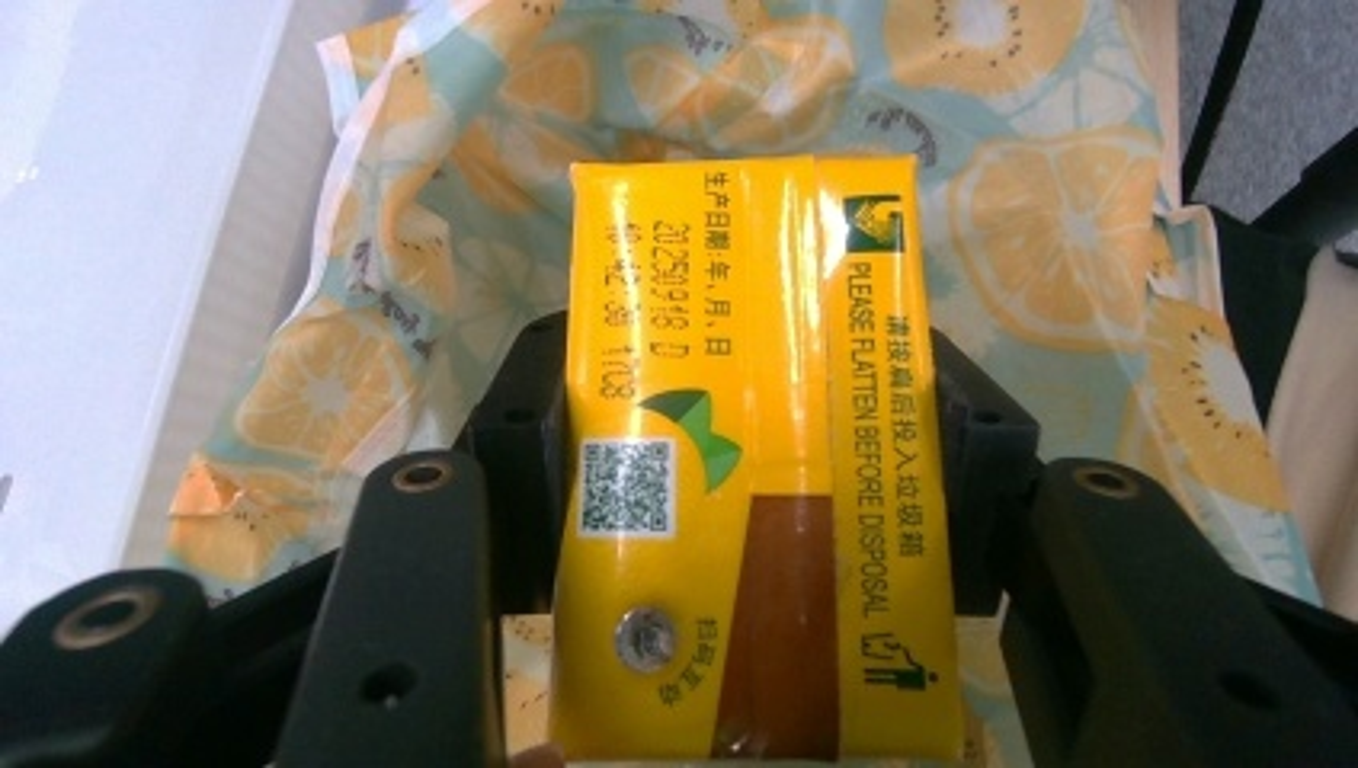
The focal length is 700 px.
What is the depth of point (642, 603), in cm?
8.3
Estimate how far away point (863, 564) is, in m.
0.083
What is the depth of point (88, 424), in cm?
21.2
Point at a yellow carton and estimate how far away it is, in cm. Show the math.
Location: (757, 587)
Edge pixels: (574, 457), (936, 457)
Span in pixels = 936 - 574 = 362 px
Real span ≈ 4.5 cm
Distance = focal length × real span / span in pixels = 700 × 4.5 / 362 = 8.7 cm
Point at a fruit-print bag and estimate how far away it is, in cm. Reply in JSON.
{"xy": [488, 91], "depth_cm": 12.9}
